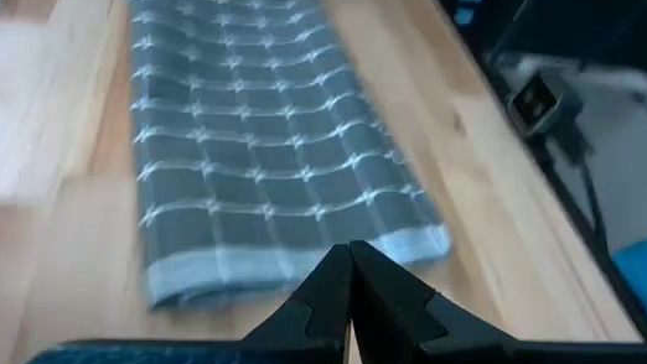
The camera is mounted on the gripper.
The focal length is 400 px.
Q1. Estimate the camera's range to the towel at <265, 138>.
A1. Somewhere near 29.2 cm.

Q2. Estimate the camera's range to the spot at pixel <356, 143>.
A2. Somewhere near 29.8 cm.

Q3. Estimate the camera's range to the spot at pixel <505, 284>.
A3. Somewhere near 26.3 cm.

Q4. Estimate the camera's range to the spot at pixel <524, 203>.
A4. Somewhere near 31.4 cm.

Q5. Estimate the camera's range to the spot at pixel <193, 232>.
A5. Somewhere near 21.9 cm.

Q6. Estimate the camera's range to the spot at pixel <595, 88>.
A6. Somewhere near 209.2 cm.

